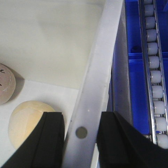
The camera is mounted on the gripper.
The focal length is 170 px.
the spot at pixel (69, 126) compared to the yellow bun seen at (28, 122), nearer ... The spot at pixel (69, 126)
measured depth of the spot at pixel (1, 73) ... 32.1 cm
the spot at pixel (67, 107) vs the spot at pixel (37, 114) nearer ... The spot at pixel (37, 114)
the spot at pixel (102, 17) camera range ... 12.7 cm
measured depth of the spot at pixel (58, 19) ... 17.4 cm
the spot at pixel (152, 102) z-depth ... 40.1 cm
